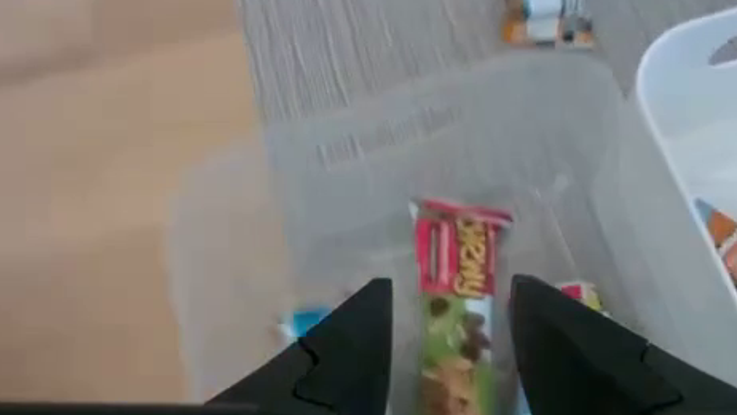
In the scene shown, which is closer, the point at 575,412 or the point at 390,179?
the point at 575,412

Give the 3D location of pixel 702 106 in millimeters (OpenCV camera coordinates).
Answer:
(155, -47, 232)

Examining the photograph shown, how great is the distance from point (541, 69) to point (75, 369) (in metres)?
0.256

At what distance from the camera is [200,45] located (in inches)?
10.72

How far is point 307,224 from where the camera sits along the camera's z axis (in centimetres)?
23.7

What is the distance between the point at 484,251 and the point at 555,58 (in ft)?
0.355

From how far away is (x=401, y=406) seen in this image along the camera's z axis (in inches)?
8.14

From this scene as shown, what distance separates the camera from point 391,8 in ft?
0.871

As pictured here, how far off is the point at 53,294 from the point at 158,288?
5.2 centimetres

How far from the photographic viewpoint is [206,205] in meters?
0.246

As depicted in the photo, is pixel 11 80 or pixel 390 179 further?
pixel 11 80

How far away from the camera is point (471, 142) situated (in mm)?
240

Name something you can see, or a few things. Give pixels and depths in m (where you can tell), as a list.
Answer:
- white bin (736, 91): 0.232 m
- clear bin (271, 155)

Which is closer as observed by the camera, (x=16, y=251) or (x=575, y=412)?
(x=575, y=412)

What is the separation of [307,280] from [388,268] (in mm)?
36

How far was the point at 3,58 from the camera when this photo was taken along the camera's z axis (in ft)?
0.932

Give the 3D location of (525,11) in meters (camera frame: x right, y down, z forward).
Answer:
(0.077, -0.096, 0.249)

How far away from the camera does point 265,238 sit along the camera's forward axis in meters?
0.238
